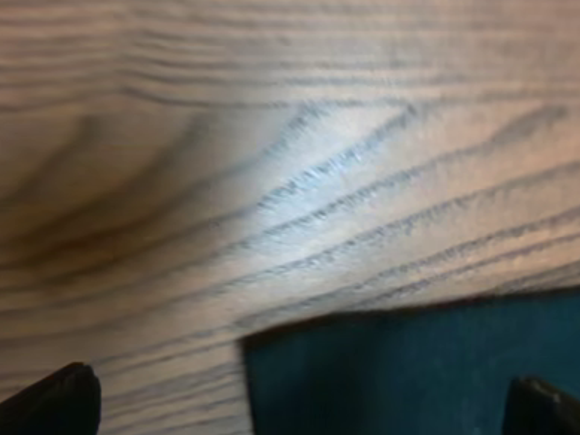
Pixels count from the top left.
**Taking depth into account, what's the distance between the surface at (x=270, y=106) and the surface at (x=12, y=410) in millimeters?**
About 101 millimetres.

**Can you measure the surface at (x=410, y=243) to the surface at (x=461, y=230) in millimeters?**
It's about 18 millimetres.

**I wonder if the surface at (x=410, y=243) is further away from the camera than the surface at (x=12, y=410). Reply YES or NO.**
YES.

